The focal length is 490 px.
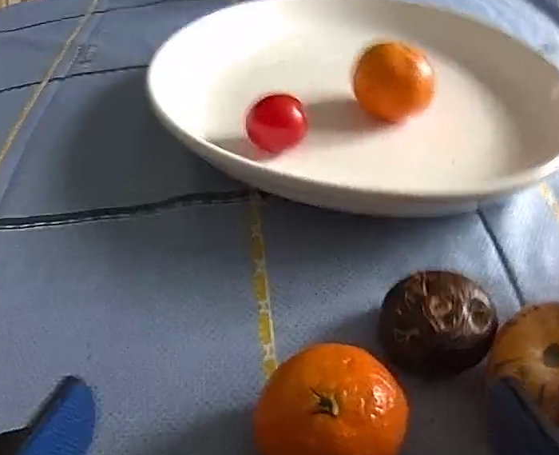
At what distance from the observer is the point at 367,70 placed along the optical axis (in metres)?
0.251

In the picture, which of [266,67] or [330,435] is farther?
[266,67]

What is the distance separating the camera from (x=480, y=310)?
16.2cm

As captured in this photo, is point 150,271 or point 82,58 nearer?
point 150,271

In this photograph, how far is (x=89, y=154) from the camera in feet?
0.891

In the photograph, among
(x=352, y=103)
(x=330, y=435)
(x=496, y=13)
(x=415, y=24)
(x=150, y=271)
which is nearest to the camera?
(x=330, y=435)

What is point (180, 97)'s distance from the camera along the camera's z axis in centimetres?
26.7

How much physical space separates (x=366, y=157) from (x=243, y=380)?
0.135 metres

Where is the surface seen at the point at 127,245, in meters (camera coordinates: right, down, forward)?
(-0.070, 0.008, 0.219)

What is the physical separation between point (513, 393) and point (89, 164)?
24.6 centimetres

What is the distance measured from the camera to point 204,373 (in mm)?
172

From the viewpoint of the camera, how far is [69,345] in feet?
0.592

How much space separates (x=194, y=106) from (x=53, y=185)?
0.091 meters

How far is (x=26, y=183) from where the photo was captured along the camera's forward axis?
25.6 cm

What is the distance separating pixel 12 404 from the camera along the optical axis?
16.1cm

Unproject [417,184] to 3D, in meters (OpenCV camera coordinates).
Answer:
(0.068, -0.022, 0.235)

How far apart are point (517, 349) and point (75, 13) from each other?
0.524 meters

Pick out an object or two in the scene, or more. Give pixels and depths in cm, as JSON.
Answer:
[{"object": "big orange", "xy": [332, 418], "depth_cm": 12.2}, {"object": "bench", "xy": [105, 280], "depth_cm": 20.4}]
